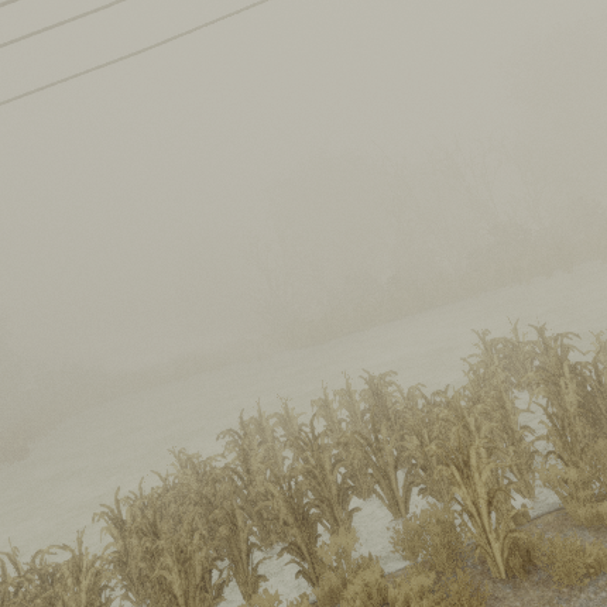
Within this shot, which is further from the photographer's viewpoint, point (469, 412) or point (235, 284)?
point (235, 284)

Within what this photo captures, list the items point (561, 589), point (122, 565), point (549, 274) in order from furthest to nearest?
point (549, 274), point (122, 565), point (561, 589)

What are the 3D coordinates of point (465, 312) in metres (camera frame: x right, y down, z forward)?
(8.82, 0.49, 23.64)

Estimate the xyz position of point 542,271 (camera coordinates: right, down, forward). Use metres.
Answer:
(13.52, -1.79, 24.04)

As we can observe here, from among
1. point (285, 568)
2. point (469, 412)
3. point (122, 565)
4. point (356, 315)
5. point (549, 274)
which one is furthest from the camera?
point (356, 315)

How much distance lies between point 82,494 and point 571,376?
16.7 meters

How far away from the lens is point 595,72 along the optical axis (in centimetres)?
3449

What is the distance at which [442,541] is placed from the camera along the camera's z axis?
17.3 feet

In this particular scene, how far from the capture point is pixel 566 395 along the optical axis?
637 cm

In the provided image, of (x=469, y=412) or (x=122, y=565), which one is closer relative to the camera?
(x=469, y=412)

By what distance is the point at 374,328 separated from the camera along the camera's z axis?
29.5m

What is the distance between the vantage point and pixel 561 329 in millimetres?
14471

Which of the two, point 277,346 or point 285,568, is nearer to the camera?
point 285,568

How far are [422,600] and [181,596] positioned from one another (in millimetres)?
3131

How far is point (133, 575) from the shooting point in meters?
7.76

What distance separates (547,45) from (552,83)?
393 cm
